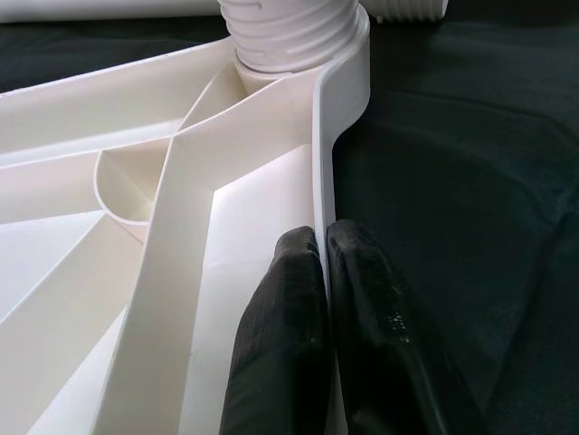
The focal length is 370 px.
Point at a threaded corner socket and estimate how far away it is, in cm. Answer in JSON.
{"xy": [289, 32], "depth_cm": 13.2}
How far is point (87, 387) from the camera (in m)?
0.131
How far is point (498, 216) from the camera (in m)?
0.125
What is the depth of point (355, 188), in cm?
15.3
